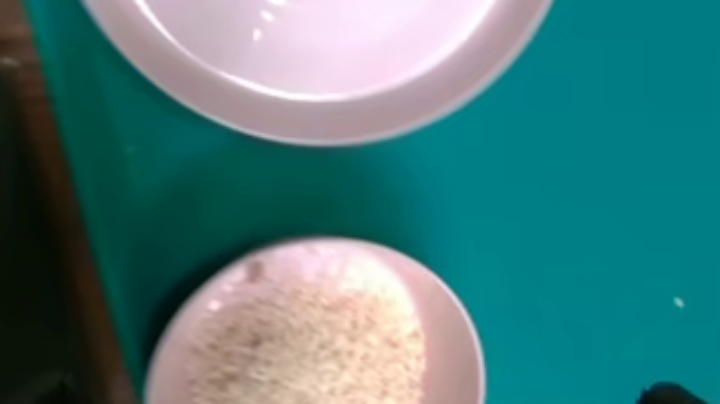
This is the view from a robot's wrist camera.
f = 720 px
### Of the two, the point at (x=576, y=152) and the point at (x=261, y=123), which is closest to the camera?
the point at (x=261, y=123)

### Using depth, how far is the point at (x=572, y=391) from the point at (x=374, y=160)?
14.5 centimetres

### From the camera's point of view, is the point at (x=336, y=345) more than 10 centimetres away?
yes

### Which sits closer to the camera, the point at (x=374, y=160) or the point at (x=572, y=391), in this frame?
the point at (x=374, y=160)

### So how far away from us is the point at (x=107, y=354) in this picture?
28.8 centimetres

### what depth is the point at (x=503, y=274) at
31.5 centimetres

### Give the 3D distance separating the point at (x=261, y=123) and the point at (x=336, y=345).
9.2 centimetres

